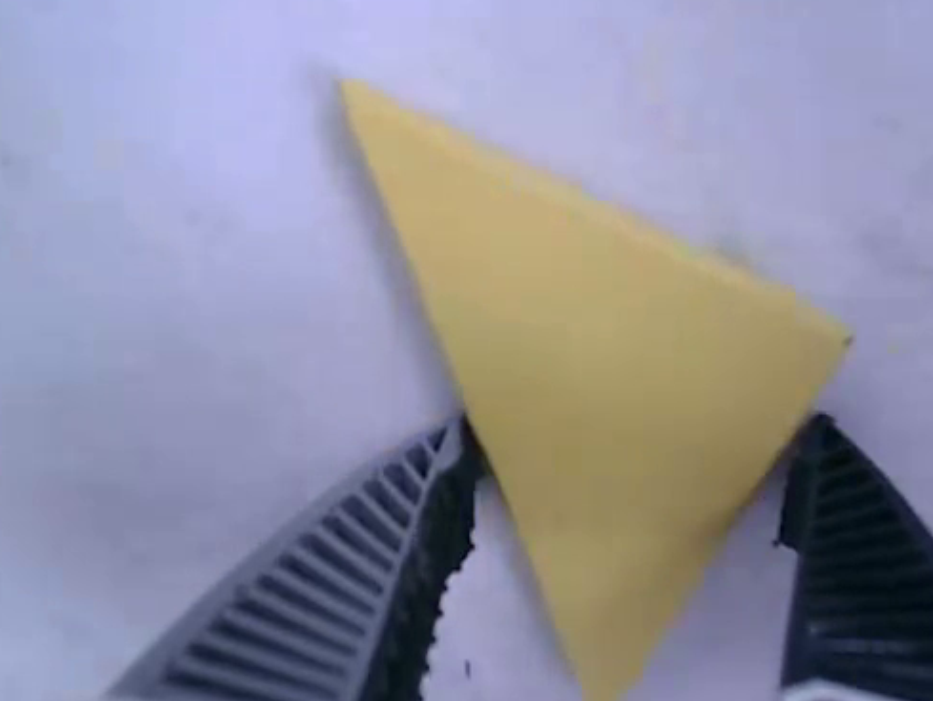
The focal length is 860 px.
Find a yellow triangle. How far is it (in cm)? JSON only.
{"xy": [638, 377], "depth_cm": 11.7}
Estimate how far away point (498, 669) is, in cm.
14.0
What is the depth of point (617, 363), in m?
0.117
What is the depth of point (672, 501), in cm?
12.2
